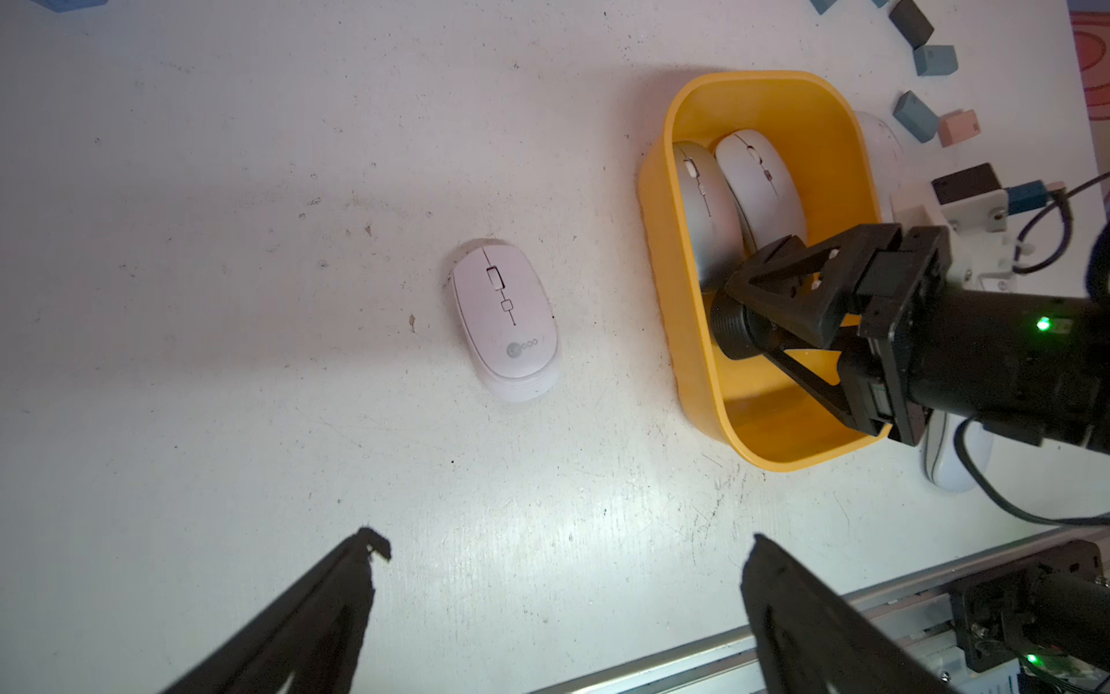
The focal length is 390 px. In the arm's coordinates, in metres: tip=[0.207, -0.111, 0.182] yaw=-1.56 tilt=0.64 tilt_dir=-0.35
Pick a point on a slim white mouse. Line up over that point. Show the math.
Slim white mouse: at (503, 302)
Where the gripper would land: (490, 453)
Error right in the picture ≈ 0.003 m
Error up in the picture ≈ 0.092 m
Picture right, in the arm's axes = (cos(yaw), sin(yaw)) = (cos(-1.56), sin(-1.56)) = (0.011, -1.000)
Picture up, in the arm's axes = (-sin(yaw), cos(yaw)) = (1.000, 0.011)
Move = error right × picture right + error up × picture up = 0.003 × (0.011, -1.000) + 0.092 × (1.000, 0.011) = (0.092, -0.002) m
New position = tip + move = (0.207, -0.111) + (0.092, -0.002) = (0.299, -0.113) m
Length of the move = √(0.092² + (-0.002)²) = 0.092 m
Lined up to begin with (within 0.02 m)? 0.092 ≥ 0.02, so no
